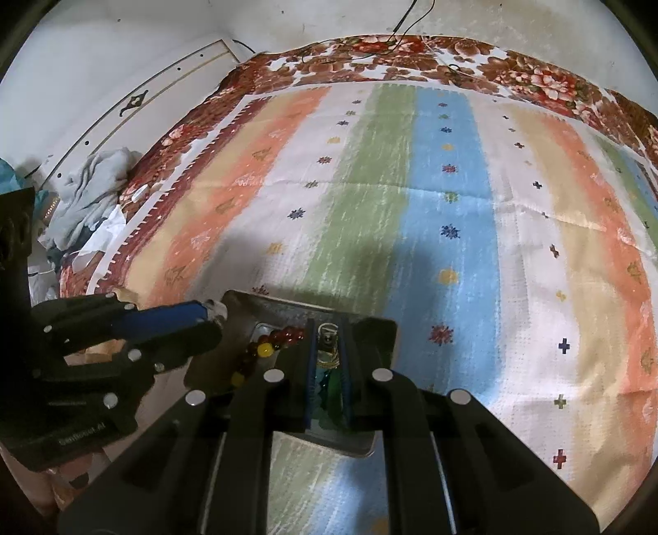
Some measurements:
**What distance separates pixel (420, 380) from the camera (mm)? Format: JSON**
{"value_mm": 186}

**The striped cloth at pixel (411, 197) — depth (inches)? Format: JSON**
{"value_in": 11.7}

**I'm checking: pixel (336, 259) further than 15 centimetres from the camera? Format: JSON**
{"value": true}

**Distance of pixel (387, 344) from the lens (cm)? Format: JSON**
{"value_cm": 15.6}

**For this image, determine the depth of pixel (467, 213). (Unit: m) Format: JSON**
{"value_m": 0.268}

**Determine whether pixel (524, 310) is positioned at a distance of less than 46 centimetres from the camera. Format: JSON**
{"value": true}

